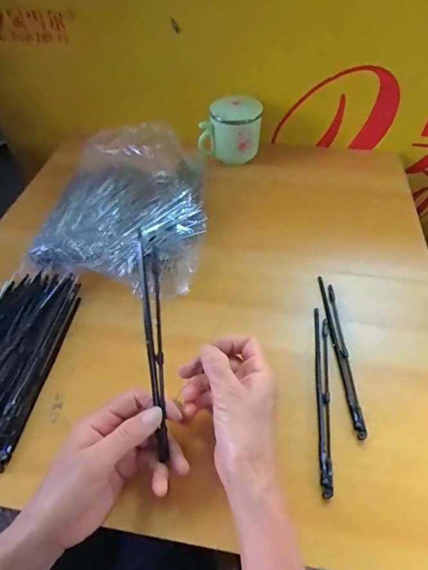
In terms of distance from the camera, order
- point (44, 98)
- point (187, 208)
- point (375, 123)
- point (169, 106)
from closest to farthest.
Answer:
point (187, 208)
point (375, 123)
point (44, 98)
point (169, 106)

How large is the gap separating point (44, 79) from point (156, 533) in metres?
0.72

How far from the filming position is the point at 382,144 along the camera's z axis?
62.0cm

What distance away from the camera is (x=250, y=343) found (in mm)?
331

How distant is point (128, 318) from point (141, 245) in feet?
0.30

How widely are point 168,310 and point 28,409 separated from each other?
6.60 inches

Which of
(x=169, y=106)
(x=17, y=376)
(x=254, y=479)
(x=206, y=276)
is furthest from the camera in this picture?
(x=169, y=106)

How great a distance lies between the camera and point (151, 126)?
1.713 ft

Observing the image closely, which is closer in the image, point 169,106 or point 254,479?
point 254,479

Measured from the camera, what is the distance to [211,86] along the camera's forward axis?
3.356ft

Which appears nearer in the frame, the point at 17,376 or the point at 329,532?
the point at 329,532

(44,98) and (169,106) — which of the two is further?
(169,106)

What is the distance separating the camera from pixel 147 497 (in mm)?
300

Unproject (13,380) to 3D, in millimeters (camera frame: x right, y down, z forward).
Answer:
(-197, 93, 358)

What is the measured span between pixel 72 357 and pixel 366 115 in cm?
56.6

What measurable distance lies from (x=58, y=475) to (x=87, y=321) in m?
0.18

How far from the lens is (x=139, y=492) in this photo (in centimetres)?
30.2

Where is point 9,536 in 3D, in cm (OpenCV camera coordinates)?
(-14.5, 17.9, 25.9)

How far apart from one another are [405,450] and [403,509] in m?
0.05

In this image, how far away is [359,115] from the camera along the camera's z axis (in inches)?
23.26

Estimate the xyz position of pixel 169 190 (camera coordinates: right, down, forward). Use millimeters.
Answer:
(-61, -129, 500)

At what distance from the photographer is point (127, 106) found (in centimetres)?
85.5

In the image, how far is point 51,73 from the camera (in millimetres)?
623
